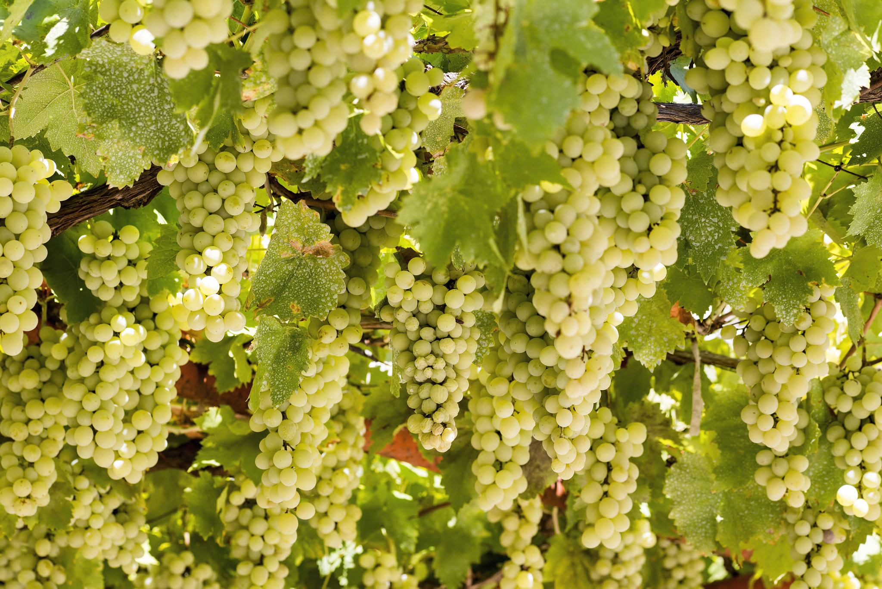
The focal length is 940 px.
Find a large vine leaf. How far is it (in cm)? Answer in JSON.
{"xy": [132, 100], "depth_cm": 83.0}
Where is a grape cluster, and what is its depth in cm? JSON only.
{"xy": [781, 380], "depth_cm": 96.8}
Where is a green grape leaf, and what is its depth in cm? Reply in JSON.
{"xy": [451, 210], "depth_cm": 72.6}
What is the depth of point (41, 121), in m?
0.956
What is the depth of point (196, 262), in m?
0.854
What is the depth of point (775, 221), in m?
0.699
